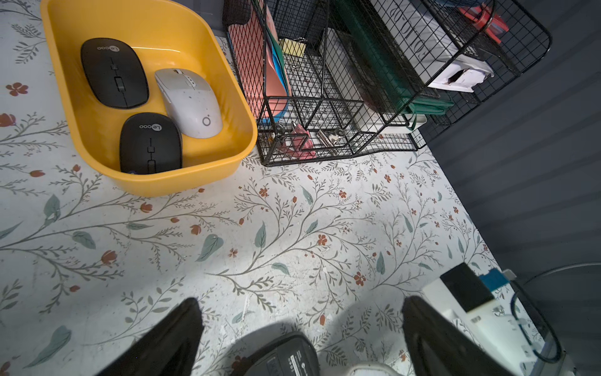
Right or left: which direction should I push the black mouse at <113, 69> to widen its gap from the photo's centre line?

left

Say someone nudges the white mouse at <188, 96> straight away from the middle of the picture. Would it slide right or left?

left

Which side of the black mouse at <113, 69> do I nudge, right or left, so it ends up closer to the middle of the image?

left

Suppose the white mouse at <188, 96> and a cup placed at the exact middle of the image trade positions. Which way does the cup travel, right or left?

left

